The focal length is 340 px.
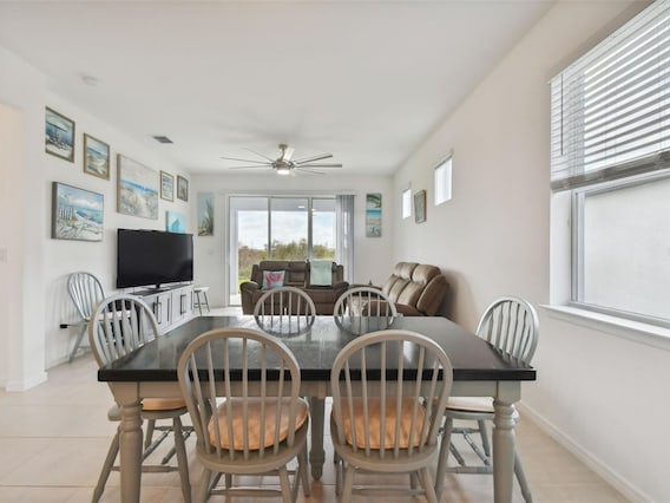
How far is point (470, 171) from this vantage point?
3.40 m

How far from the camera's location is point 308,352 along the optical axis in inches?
58.2

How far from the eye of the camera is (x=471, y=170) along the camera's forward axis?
11.0 feet

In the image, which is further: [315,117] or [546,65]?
[315,117]

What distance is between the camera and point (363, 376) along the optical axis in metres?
1.22

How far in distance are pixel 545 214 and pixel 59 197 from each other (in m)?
4.33

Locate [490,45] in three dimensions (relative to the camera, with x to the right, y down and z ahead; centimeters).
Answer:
(116, -154, 255)

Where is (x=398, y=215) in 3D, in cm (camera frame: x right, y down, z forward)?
(125, -72, 676)

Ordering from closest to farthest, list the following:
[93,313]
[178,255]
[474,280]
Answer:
1. [93,313]
2. [474,280]
3. [178,255]

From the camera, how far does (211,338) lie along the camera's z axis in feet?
3.73

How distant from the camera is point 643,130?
1.61 metres

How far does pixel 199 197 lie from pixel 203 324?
5539 millimetres

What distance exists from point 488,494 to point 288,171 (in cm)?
443

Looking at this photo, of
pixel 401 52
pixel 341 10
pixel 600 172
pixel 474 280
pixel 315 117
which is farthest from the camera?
pixel 315 117

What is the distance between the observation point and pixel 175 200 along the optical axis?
6.19 metres

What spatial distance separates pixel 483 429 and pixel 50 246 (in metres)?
4.03

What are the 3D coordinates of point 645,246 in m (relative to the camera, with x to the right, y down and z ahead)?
(1.51, -0.03, 1.66)

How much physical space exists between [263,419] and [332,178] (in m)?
6.26

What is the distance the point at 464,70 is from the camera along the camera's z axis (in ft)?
9.56

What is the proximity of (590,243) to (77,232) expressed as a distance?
4.64m

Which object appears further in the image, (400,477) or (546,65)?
(546,65)

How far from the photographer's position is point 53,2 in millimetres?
2121

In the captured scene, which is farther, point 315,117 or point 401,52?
point 315,117
